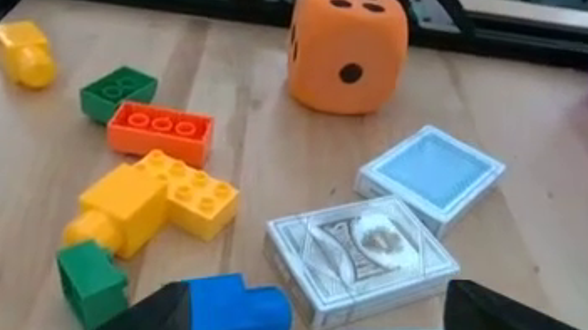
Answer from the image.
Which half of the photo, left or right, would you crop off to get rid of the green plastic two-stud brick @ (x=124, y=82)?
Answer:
Left.
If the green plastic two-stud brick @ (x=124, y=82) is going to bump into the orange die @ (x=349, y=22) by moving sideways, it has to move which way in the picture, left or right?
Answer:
Right.
